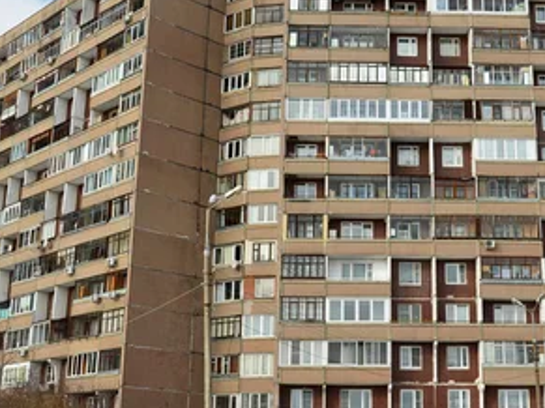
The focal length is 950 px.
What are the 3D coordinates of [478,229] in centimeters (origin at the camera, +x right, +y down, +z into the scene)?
(1309, 162, 5991)

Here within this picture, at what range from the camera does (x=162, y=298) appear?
204 feet

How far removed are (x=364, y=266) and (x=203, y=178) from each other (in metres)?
13.4

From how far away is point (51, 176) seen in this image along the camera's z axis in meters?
71.3

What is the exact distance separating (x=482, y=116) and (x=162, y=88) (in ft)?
71.0

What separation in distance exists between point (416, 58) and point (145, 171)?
20104 mm

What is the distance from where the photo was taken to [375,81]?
208 feet

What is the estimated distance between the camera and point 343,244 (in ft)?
197

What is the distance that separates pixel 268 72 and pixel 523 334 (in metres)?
25.2

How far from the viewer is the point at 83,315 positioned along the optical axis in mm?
64939

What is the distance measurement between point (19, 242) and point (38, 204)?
372 centimetres

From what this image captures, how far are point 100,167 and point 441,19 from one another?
83.5 feet

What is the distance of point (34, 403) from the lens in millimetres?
32842

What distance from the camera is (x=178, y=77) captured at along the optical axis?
66.4m

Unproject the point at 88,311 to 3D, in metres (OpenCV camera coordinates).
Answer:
(-11.87, 7.00, 63.84)

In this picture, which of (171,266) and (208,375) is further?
(171,266)

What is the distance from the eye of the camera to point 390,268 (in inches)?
2354

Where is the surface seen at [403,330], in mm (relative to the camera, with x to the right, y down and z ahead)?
(8060, 7783, 58417)

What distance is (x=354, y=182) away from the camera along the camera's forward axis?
62133 mm

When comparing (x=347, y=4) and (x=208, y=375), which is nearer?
(x=208, y=375)
